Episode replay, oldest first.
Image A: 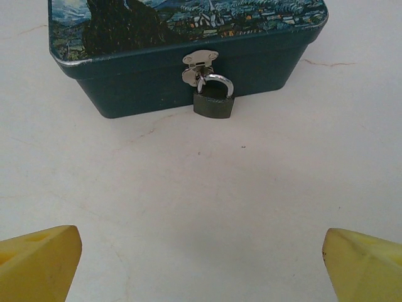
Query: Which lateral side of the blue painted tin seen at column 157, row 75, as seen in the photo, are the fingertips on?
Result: Right.
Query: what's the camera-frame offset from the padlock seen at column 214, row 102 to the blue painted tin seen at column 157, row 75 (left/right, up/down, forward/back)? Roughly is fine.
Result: 40 mm to the left, 14 mm up and 22 mm back.
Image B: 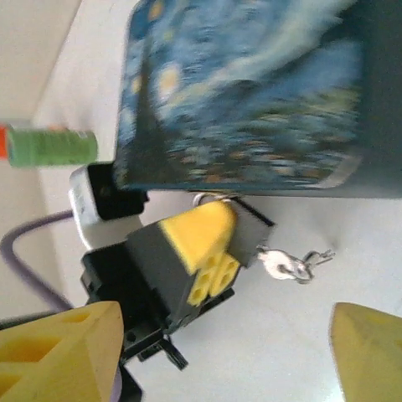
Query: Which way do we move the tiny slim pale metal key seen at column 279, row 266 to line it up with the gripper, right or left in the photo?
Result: Left.
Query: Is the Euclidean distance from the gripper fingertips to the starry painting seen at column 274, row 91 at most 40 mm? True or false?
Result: False.
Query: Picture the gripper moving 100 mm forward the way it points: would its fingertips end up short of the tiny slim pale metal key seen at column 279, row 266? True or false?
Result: False.
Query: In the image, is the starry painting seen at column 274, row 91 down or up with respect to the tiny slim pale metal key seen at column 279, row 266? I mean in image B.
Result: Up.
